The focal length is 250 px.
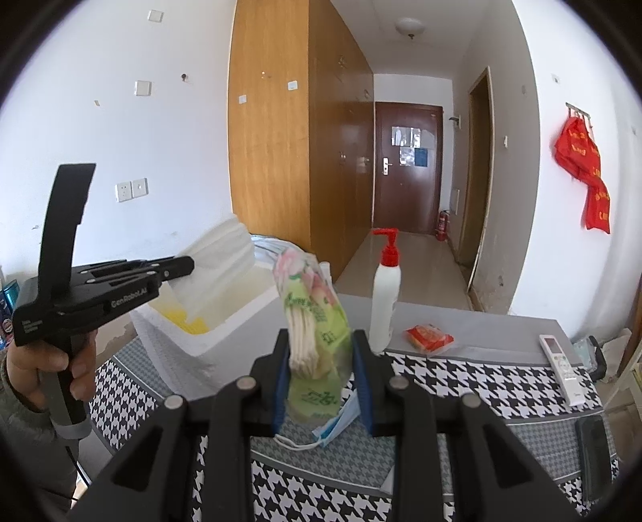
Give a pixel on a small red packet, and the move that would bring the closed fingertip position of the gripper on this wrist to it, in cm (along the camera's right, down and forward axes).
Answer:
(429, 337), offset (18.2, 7.2, 25.1)

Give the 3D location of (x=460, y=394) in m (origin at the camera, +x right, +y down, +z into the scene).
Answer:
(0.203, 0.178, 0.287)

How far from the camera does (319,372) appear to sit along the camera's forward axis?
0.098m

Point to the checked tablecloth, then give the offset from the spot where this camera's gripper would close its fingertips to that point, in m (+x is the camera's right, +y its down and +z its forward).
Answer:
(462,377), offset (0.221, 0.127, 0.187)

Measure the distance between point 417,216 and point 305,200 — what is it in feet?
8.786

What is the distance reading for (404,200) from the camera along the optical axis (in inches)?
137.98

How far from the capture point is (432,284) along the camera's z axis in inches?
84.85

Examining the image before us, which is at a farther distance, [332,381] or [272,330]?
[272,330]

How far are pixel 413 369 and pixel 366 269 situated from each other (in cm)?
214.4

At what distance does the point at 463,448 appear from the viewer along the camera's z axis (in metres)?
0.049

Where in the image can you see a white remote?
(559, 361)

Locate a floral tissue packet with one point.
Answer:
(313,318)

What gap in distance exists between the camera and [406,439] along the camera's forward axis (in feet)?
0.172

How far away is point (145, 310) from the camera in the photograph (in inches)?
8.36

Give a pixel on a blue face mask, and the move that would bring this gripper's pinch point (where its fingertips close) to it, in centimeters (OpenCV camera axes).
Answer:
(335, 425), offset (1.5, 13.3, 10.7)

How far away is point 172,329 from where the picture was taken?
0.189m

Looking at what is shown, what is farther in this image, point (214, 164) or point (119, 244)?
point (214, 164)

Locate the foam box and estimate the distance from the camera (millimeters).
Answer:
(224, 325), 201 millimeters

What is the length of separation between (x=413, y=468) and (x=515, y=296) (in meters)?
1.486

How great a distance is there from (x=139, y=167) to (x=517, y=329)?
1.511 metres

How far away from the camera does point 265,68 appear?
1.103m

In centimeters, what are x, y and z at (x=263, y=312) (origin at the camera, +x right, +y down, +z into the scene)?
(-5.6, 3.7, 22.9)
